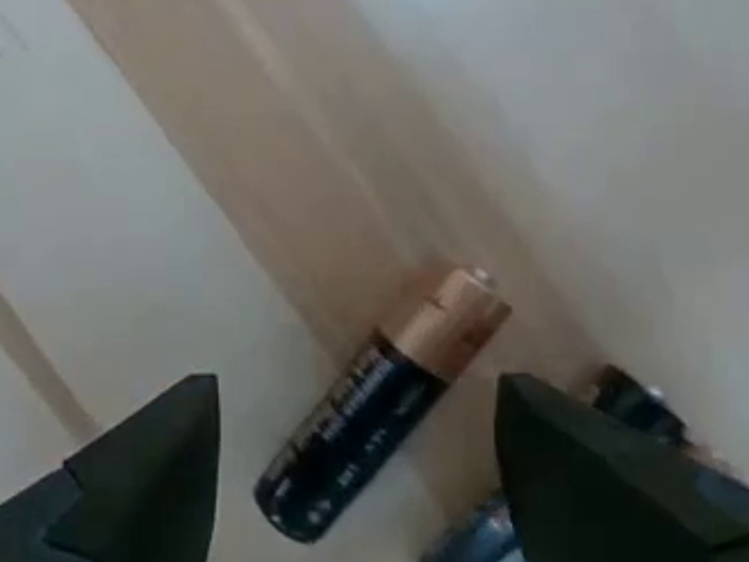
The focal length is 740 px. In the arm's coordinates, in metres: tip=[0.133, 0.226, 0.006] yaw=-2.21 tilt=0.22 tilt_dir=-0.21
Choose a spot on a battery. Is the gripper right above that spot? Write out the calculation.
Battery: at (424, 344)
Going straight down, the gripper lands at: (358, 403)
Gap right in the picture ~ 0.010 m
Gap up in the picture ~ 0.009 m
Picture right, in the arm's axes = (cos(yaw), sin(yaw)) = (cos(-2.21), sin(-2.21)) = (-0.597, -0.803)
Picture up, in the arm's axes = (-sin(yaw), cos(yaw)) = (0.803, -0.597)
Move = gap right * picture right + gap up * picture up = 0.010 * (-0.597, -0.803) + 0.009 * (0.803, -0.597) = (0.001, -0.013) m
Target = tip + move = (0.133, 0.226) + (0.001, -0.013) = (0.134, 0.213) m
Distance to move = sqrt(0.001**2 + (-0.013)**2) = 0.013 m
Lined up (within 0.02 m)? 0.013 < 0.02, so yes
